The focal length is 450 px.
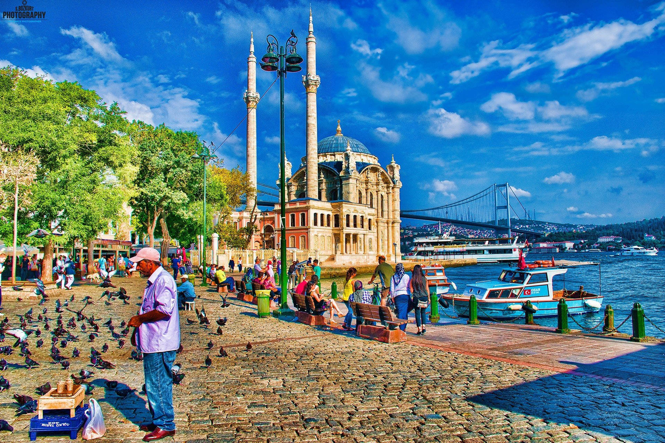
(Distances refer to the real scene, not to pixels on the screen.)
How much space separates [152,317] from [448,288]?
3247 centimetres

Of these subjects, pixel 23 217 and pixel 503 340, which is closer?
pixel 503 340

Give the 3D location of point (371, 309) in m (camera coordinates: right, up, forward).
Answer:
(0.89, -2.00, 10.23)

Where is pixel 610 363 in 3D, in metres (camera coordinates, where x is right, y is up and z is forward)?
(4.81, -2.46, 7.82)

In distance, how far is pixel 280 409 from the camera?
5.45 metres

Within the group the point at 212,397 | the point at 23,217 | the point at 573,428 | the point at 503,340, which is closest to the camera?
the point at 573,428

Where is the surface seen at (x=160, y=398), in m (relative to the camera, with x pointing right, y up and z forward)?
(-1.72, -1.77, 4.54)

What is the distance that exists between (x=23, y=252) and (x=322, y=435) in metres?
25.2

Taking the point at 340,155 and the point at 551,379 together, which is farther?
the point at 340,155

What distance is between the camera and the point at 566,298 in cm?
2055

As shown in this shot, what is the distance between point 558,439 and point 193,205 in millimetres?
30083

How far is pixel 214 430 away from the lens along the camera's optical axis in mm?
4805

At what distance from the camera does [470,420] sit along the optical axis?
5109 millimetres

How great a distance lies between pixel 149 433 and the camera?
4516 mm

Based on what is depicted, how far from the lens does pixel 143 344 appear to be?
4.47 m

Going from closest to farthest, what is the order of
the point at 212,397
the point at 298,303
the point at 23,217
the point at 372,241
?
the point at 212,397
the point at 298,303
the point at 23,217
the point at 372,241

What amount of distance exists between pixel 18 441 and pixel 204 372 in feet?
9.69

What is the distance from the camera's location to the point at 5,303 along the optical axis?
15.2 metres

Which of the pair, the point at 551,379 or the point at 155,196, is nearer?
the point at 551,379

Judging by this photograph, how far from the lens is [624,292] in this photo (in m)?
32.5

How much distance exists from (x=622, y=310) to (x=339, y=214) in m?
39.7

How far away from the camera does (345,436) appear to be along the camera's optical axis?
15.4 feet

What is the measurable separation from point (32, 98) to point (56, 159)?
312 centimetres
